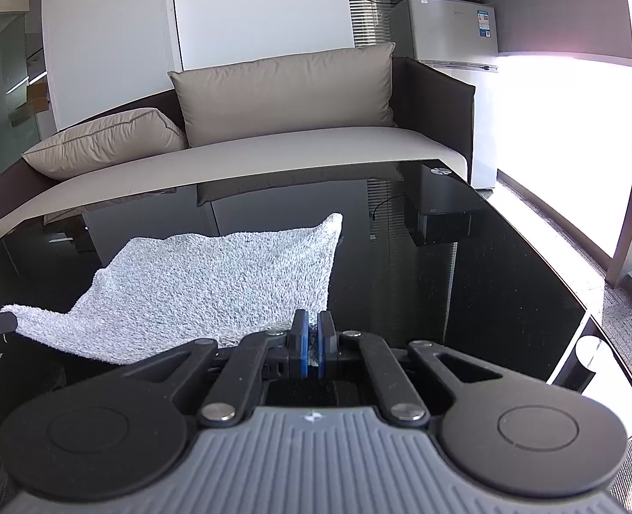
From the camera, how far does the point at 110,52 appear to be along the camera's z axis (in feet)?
4.428

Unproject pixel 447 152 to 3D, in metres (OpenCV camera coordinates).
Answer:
(0.410, -0.321, 0.904)

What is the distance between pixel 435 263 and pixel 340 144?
841mm

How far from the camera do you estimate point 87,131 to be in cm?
124.6

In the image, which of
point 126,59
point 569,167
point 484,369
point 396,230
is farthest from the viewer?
point 126,59

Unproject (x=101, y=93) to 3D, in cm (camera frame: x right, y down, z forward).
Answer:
(-133.4, -100.0, 147.8)

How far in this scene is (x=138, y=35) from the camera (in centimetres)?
132.2

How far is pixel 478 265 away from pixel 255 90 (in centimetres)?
127.1

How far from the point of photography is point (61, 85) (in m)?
1.408

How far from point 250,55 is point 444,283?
1.661 m

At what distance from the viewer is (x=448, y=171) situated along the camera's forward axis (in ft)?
1.901

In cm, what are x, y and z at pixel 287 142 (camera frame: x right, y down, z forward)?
(-10.9, -43.1, 116.3)

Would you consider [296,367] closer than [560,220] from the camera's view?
Yes

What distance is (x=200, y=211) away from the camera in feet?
1.740

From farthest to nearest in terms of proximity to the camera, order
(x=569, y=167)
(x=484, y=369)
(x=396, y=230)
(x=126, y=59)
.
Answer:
(x=126, y=59) > (x=569, y=167) > (x=396, y=230) > (x=484, y=369)

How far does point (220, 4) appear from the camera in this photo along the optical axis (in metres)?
1.280

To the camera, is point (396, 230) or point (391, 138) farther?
point (391, 138)

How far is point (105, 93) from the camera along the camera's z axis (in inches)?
58.36

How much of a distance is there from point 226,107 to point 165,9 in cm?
84.5

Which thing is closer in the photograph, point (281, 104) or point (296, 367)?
point (296, 367)

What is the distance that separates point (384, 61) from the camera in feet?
3.949

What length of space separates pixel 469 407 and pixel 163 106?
5.938 ft

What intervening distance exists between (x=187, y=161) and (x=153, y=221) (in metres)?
0.733
